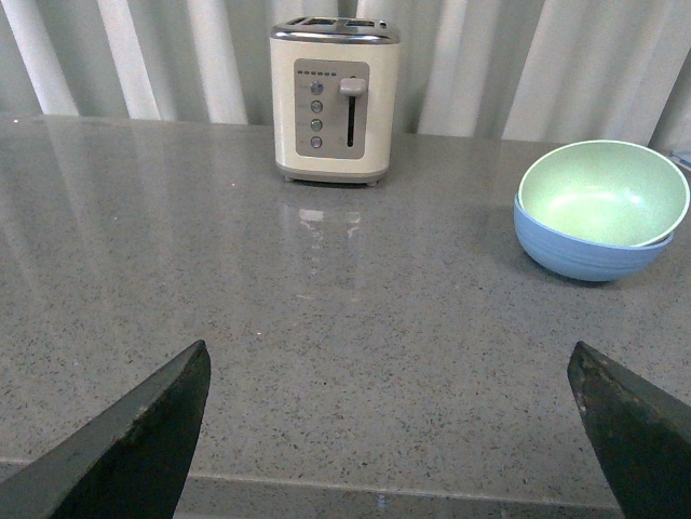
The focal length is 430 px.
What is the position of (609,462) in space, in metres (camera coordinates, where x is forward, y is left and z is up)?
(0.087, -0.054, -0.040)

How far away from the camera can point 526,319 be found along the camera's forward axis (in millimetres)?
345

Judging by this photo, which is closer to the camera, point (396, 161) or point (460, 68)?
point (396, 161)

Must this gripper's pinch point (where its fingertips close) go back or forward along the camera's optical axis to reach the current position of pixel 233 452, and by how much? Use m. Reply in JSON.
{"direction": "forward", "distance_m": 0.137}

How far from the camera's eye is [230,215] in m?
0.487

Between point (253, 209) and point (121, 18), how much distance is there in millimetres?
482

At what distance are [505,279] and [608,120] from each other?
566 mm

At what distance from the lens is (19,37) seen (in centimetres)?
74.1

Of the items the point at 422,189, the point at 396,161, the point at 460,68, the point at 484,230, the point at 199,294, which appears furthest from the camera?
the point at 460,68

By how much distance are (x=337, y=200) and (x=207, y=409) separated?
32.5 centimetres

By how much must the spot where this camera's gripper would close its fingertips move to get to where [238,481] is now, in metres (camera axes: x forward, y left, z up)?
(0.125, 0.065, -0.093)

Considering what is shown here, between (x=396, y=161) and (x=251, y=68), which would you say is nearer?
(x=396, y=161)

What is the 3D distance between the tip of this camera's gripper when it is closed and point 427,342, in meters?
0.226

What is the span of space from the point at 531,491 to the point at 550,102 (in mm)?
713

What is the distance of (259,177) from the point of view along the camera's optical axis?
588 millimetres

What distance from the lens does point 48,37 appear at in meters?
0.754

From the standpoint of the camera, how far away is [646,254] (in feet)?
1.142

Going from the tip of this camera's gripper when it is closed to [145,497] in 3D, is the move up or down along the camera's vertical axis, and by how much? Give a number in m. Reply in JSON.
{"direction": "down", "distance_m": 0.019}

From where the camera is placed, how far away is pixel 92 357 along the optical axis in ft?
0.970

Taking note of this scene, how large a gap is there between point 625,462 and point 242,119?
825 mm

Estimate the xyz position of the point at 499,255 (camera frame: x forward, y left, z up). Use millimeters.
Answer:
(429, -154, 10)

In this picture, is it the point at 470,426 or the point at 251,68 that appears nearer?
the point at 470,426

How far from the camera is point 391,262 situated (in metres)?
0.413

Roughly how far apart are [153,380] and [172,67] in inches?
33.37

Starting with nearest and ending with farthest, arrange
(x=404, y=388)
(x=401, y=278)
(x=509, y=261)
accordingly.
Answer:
(x=404, y=388) < (x=401, y=278) < (x=509, y=261)

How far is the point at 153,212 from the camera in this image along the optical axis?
491mm

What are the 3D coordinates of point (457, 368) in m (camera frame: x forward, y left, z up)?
(0.297, -0.078, -0.070)
